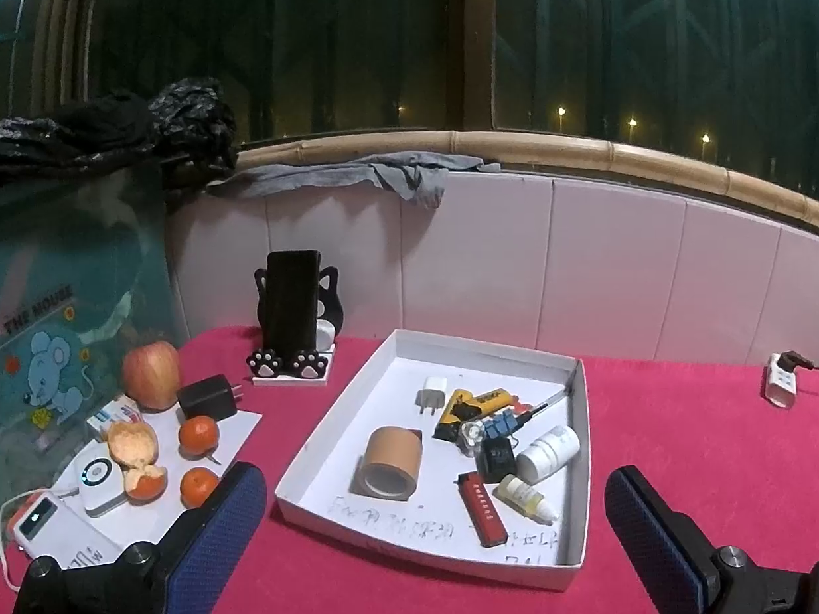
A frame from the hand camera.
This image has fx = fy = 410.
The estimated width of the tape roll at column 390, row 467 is 4.9 cm.
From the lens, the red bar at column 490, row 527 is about 32.2 cm away.
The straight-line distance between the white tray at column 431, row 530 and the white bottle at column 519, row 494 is 8.4 cm.
